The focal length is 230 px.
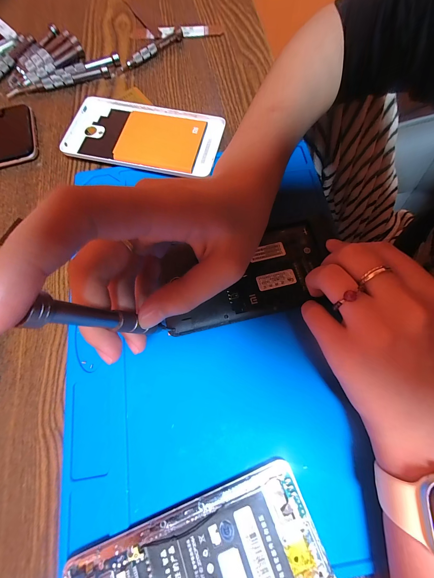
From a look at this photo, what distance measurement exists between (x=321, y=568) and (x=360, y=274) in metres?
0.17

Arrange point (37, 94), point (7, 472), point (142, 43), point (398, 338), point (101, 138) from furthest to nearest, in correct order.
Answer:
point (142, 43) → point (37, 94) → point (101, 138) → point (7, 472) → point (398, 338)

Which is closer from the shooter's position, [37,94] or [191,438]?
[191,438]

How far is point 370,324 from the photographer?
0.12 meters

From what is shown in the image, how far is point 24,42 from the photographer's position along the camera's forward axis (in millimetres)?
284

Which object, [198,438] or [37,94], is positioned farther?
[37,94]

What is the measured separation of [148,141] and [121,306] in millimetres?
191

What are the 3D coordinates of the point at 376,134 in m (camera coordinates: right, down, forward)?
(0.204, -0.198, 0.292)

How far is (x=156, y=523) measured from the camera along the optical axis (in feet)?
0.44

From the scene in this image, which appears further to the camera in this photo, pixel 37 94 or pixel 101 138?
pixel 37 94

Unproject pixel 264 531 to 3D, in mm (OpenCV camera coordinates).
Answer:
(27, 141, 133)

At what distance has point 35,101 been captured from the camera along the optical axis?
0.26m

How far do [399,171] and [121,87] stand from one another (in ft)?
1.65

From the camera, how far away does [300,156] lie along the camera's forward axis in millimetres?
224

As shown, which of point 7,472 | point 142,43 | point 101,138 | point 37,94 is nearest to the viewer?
point 7,472

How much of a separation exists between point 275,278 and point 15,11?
1.841 ft

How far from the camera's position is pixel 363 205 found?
1.117 feet

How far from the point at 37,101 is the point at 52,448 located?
352 mm

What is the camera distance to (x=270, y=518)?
0.443ft

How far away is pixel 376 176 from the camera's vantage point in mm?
323

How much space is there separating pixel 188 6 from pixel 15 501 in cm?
56.1

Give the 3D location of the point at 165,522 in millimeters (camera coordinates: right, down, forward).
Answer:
(-30, 137, 135)

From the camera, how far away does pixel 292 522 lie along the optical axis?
0.13 metres
